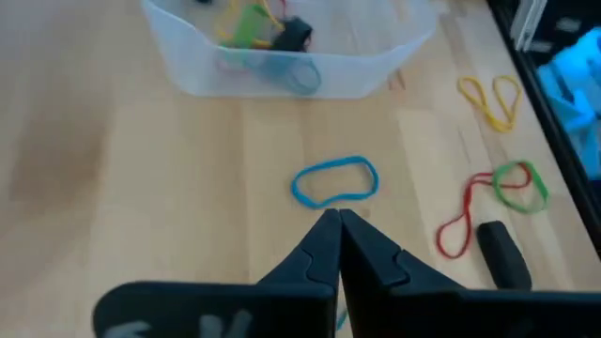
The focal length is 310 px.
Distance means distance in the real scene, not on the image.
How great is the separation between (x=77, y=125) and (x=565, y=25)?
665 mm

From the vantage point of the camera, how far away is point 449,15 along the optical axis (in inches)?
14.67

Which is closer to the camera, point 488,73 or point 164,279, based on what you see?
point 164,279

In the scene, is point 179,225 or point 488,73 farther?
point 488,73

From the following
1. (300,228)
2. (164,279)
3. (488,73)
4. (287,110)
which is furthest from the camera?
(488,73)

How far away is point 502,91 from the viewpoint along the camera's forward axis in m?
0.341

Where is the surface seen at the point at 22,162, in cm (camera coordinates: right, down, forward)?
(-17.6, -0.6, 18.9)

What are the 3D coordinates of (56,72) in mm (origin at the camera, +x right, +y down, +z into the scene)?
(-178, -72, 217)

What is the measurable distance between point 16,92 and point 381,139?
0.896 feet

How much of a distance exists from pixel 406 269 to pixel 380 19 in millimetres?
302

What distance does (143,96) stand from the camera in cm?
22.7

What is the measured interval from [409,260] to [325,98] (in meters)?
0.220

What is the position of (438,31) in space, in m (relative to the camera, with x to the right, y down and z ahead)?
(0.158, -0.165, 0.354)

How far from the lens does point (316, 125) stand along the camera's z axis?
25.7 centimetres

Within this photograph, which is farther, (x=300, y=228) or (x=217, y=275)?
(x=300, y=228)

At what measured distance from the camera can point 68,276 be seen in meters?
0.173

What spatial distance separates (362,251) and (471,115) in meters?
0.297

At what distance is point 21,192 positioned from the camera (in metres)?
0.183

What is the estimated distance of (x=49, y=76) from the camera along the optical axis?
0.214 metres

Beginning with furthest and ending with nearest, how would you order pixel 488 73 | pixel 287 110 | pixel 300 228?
pixel 488 73, pixel 287 110, pixel 300 228

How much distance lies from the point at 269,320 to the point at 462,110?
1.094 feet

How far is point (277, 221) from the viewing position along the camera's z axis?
0.217m

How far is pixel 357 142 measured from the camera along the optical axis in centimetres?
26.1
